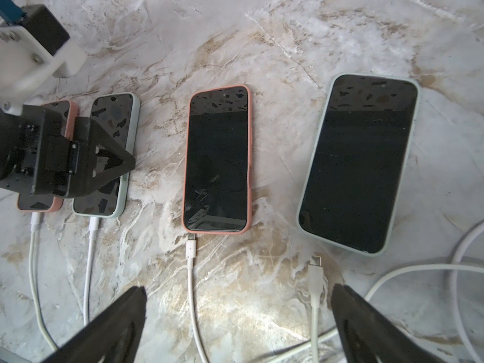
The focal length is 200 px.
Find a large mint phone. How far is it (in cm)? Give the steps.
Location: (357, 163)
Endpoints: (338, 246), (379, 76)
Apparent size = sqrt((379 - 338)^2 + (246 - 76)^2) = 175 px
Physical size ≈ 14.8 cm
Distance = focal length * physical size / apparent size = 200 * 14.8 / 175 = 16.9 cm
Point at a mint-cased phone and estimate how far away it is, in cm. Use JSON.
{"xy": [112, 113], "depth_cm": 26.0}
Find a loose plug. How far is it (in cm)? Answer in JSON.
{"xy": [315, 270], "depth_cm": 15.5}
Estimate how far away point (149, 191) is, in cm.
23.9
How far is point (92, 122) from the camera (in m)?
0.181
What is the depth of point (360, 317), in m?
0.076
